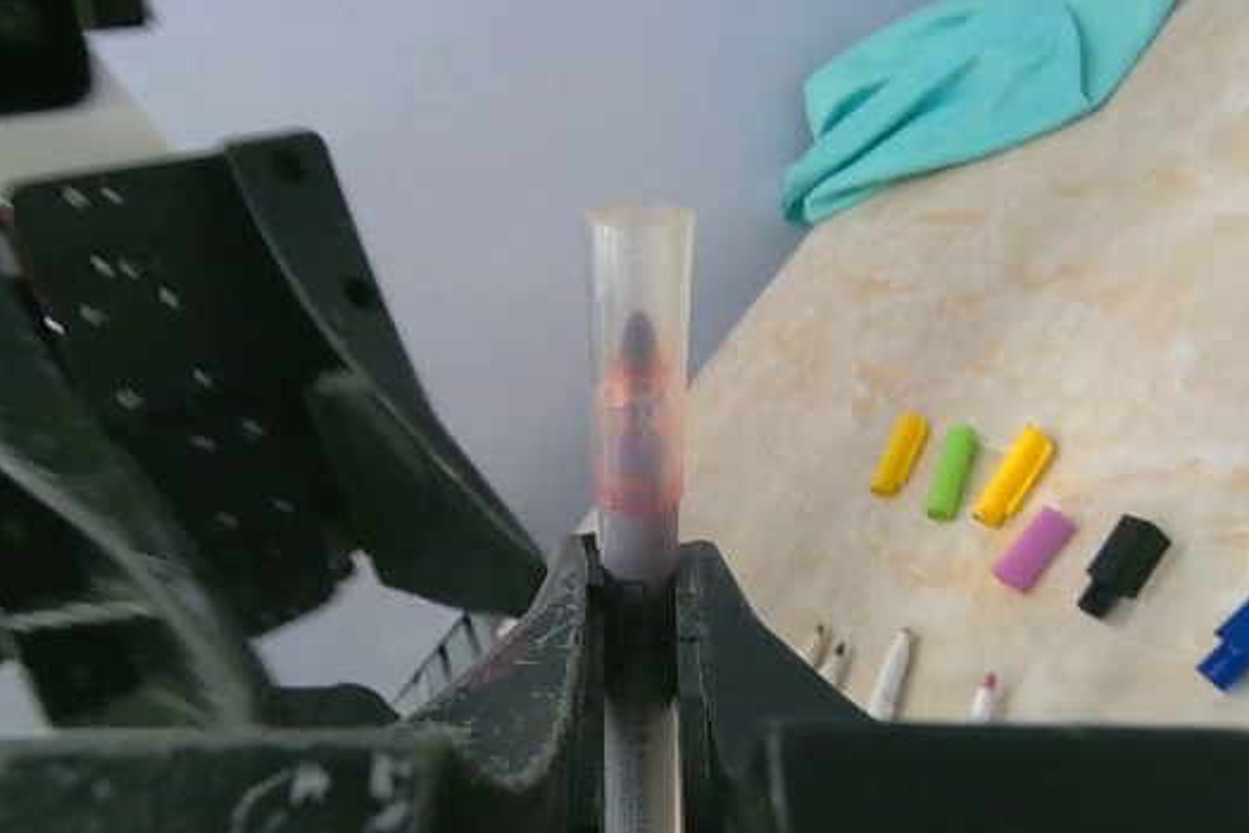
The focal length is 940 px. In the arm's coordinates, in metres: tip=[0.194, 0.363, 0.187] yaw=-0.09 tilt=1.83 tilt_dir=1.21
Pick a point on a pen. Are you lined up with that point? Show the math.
Pen: at (636, 496)
Going straight down, the gripper lands: below the image
Gap right in the image ≈ 0.015 m
Gap up in the image ≈ -0.018 m (as if seen from straight overhead; perspective puts the point's pixel above the landing spot)
Image right, in the arm's axes = (cos(yaw), sin(yaw)) = (cos(-0.09), sin(-0.09)) = (0.996, -0.090)
Image up, in the arm's axes = (-sin(yaw), cos(yaw)) = (0.090, 0.996)
Move = gap right × image right + gap up × image up = 0.015 × (0.996, -0.090) + (-0.018) × (0.090, 0.996) = (0.013, -0.019) m
New position = tip + move = (0.194, 0.363) + (0.013, -0.019) = (0.207, 0.344) m
Length of the move = √(0.013² + (-0.019)²) = 0.023 m
Lined up (within 0.02 m)? 0.023 ≥ 0.02, so no
